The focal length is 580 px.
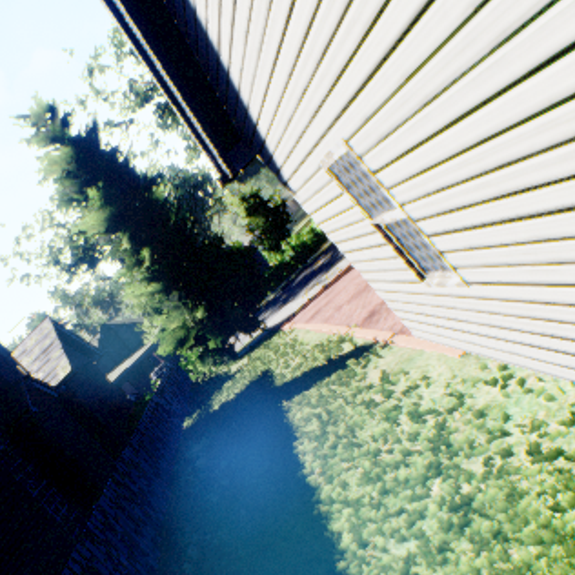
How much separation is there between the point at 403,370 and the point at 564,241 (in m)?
3.85

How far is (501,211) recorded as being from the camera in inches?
151

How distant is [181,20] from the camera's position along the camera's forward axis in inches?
249

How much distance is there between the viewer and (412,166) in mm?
4382

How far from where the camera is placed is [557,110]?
9.23ft

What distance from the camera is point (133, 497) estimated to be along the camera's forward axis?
8761 mm

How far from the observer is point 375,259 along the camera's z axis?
23.0 ft

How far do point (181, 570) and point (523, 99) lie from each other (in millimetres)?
6102

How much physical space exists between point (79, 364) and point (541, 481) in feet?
69.6

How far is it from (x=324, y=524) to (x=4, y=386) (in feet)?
39.3

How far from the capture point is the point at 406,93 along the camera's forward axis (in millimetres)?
3720

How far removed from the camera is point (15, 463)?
12.3m

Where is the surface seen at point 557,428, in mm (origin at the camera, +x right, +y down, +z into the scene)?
(1877, 1054, 4496)

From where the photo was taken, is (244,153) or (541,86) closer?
(541,86)

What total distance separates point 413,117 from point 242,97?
3.11m

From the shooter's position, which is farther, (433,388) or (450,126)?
(433,388)

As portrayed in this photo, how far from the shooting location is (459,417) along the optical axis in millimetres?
5536

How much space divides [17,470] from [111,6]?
403 inches

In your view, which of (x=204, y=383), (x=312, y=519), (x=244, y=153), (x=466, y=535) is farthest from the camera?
(x=204, y=383)

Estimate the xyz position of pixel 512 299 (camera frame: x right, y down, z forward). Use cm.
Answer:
(157, 14, 466)

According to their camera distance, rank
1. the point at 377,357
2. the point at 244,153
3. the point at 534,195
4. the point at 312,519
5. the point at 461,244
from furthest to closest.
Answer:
the point at 377,357 → the point at 244,153 → the point at 312,519 → the point at 461,244 → the point at 534,195

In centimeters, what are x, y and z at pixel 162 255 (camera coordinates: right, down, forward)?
(-564, -130, 2593)

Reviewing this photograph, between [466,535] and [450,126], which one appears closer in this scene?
[450,126]
